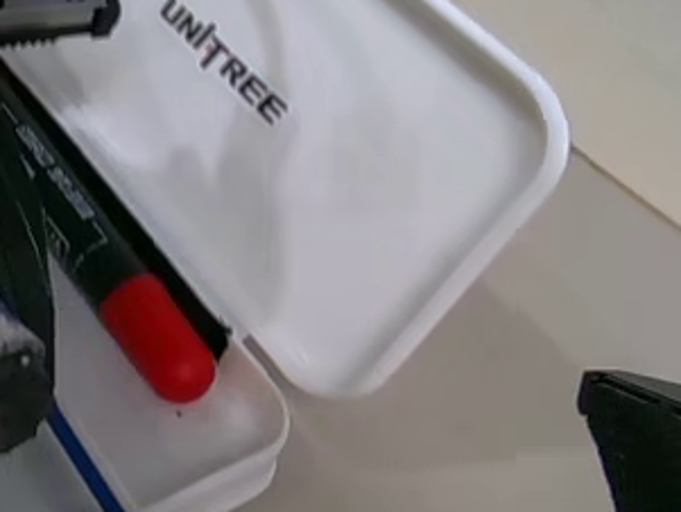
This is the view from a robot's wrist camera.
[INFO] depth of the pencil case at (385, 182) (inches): 8.1
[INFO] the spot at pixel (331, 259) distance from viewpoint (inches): 8.3
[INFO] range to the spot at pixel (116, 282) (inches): 8.4
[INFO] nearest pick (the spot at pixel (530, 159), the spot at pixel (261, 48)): spot at pixel (530, 159)
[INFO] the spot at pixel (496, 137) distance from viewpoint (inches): 7.6
